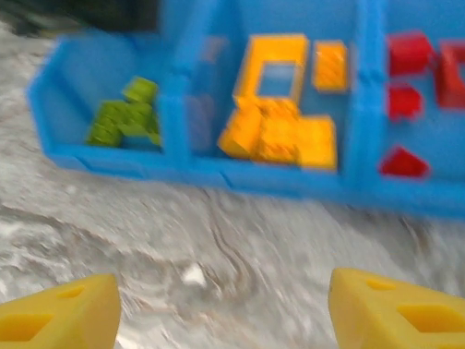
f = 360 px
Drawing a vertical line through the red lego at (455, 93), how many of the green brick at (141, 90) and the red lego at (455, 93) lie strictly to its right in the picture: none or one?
none
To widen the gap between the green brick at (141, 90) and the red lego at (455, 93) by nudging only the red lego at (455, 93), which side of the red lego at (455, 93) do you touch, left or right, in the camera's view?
left
